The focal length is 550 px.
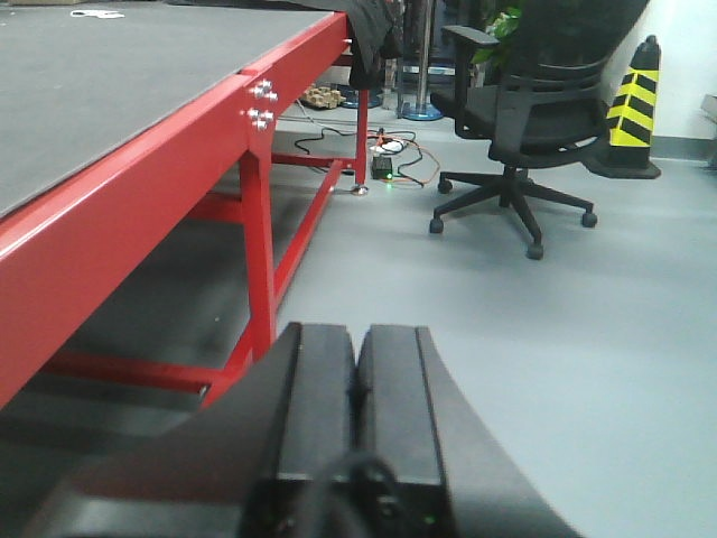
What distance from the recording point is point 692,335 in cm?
157.4

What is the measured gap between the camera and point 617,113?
2596mm

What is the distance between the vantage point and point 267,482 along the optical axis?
74mm

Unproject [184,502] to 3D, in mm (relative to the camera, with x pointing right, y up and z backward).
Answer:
(-19, -29, -63)

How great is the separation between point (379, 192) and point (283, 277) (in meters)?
0.961

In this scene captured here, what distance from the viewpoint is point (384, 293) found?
1689 mm

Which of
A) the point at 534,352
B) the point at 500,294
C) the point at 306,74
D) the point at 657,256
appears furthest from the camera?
the point at 657,256

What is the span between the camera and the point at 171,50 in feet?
3.298

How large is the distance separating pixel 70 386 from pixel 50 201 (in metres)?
1.030

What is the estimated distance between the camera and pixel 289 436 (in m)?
0.085

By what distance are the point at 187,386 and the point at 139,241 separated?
677mm

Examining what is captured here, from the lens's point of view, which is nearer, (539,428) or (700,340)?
(539,428)

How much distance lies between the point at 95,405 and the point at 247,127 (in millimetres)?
794

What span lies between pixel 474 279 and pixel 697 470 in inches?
30.29

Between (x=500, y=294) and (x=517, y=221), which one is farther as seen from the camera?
(x=517, y=221)

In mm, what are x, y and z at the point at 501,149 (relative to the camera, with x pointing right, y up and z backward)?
(474, 288, -1783)

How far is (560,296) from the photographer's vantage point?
172.0 cm

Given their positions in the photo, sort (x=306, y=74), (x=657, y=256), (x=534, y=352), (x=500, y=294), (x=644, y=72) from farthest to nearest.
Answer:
(x=644, y=72) > (x=657, y=256) > (x=500, y=294) > (x=534, y=352) > (x=306, y=74)

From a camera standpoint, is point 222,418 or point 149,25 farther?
point 149,25

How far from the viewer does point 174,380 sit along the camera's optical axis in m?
1.129

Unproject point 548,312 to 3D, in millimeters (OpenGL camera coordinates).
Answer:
(571, -205, -1641)

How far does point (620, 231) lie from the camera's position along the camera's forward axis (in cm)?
212.6

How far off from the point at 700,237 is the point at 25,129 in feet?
7.283
